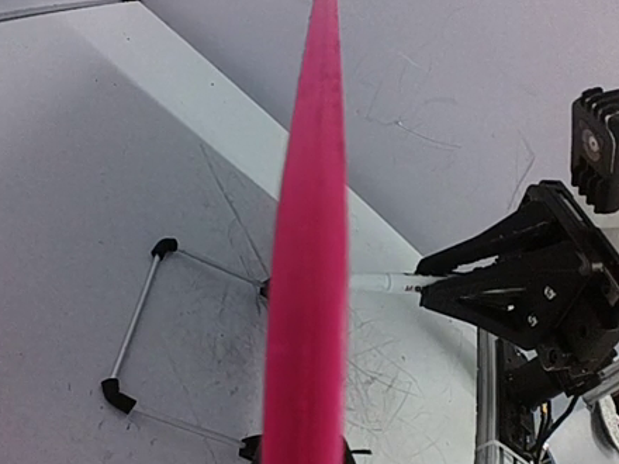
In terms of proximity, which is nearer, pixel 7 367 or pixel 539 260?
pixel 539 260

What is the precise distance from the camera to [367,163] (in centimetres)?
69.9

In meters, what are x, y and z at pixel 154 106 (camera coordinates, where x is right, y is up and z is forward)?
(-0.174, 0.140, 0.504)

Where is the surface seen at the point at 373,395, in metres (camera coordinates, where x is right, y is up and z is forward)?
(0.062, -0.159, 0.444)

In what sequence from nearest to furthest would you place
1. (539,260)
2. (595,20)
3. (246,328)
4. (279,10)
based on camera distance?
(539,260)
(246,328)
(595,20)
(279,10)

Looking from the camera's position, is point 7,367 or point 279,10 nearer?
point 7,367

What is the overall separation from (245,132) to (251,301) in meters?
0.259

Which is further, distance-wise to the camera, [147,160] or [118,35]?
[118,35]

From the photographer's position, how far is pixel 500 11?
0.546 m

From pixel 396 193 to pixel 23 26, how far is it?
0.552 meters

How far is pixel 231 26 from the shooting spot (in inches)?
26.00

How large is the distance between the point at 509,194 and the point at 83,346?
0.587m

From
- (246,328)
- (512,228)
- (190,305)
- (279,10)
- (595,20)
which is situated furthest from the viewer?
(279,10)

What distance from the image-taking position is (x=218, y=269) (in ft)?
1.371

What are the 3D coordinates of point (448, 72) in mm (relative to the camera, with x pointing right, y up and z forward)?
(188, 214, 605)

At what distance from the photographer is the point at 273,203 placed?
21.27 inches

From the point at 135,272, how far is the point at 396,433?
11.03 inches

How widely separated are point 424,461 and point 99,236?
362 millimetres

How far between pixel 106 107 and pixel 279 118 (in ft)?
1.002

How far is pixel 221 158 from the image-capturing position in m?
0.528

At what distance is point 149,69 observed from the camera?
546 mm

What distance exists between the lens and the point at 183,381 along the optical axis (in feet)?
1.060

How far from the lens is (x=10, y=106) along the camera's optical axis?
0.360 m
